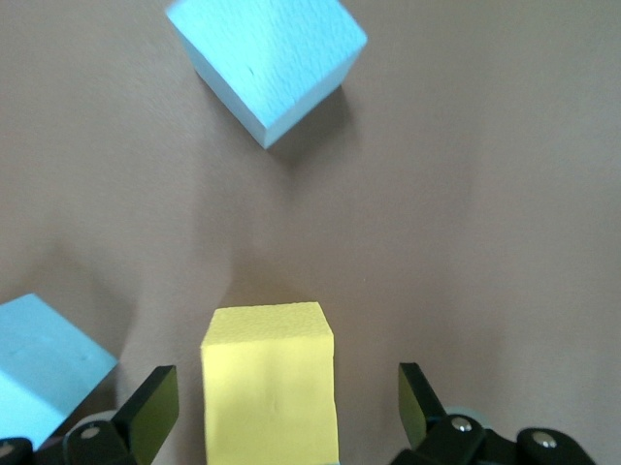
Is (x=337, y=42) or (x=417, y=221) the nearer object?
(x=337, y=42)

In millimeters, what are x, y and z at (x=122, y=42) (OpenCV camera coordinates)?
(-102, -103, 200)

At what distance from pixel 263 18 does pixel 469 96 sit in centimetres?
13.6

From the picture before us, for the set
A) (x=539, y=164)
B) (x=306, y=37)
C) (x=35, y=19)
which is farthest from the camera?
(x=539, y=164)

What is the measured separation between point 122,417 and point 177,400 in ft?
0.12

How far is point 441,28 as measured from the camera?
0.22 meters

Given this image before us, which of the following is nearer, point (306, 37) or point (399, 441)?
point (306, 37)

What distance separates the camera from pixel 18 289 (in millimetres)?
205

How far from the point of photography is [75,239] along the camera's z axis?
20.6 centimetres

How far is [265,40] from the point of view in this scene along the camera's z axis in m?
0.15

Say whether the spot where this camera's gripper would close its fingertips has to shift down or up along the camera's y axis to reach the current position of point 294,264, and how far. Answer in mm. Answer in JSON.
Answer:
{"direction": "up", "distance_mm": 41}

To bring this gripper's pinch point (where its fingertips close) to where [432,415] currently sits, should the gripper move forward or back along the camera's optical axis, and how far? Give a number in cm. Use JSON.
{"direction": "back", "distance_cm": 5.1}

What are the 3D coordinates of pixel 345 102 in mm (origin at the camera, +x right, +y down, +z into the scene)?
(19, -77, 217)

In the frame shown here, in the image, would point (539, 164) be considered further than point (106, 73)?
Yes

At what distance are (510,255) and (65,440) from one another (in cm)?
24.2

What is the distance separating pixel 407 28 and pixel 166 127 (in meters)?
0.15

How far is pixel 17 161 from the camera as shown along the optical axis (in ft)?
0.65

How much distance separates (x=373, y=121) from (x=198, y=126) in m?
0.10

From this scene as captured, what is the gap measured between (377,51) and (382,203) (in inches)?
3.48

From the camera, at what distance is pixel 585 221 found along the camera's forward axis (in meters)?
0.24

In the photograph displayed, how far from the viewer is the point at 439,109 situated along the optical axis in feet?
0.73

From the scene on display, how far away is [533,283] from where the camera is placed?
9.57 inches

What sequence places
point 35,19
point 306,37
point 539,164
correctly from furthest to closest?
point 539,164 > point 35,19 > point 306,37

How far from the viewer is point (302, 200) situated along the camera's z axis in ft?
0.72

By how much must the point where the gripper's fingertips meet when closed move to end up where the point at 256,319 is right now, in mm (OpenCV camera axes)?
(-18, -16, 28)

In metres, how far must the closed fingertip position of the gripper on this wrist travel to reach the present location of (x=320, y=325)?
0.03

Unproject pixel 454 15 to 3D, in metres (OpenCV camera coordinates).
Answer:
(0.084, -0.130, 0.220)
